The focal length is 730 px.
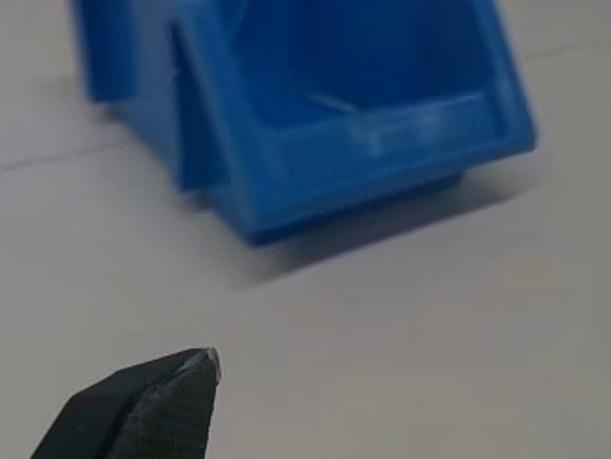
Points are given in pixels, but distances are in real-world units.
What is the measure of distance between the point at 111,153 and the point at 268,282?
10.8cm

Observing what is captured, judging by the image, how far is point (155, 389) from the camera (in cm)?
8.5

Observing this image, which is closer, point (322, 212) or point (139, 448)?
point (139, 448)

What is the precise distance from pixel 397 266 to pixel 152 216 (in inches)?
3.55

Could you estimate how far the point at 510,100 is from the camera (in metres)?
0.28

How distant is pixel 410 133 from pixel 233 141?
0.07m

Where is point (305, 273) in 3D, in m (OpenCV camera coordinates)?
(0.000, 0.015, 0.247)

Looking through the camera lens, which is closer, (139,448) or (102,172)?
(139,448)

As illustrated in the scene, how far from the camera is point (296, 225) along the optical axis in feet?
0.86

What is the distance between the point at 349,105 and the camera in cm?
36.2

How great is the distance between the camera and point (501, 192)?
306 mm

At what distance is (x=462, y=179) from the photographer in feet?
1.02

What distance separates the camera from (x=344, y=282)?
245 millimetres

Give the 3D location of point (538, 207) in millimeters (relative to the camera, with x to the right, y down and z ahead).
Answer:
(97, -10, 299)

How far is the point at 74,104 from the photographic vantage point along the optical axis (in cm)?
35.7

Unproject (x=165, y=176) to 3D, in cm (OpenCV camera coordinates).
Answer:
(-5.4, -2.0, 29.7)

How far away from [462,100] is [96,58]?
0.15 metres

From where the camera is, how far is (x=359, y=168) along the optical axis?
24.8 centimetres

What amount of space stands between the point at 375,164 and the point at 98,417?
18.5 cm

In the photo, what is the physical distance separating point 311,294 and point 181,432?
15.0 cm
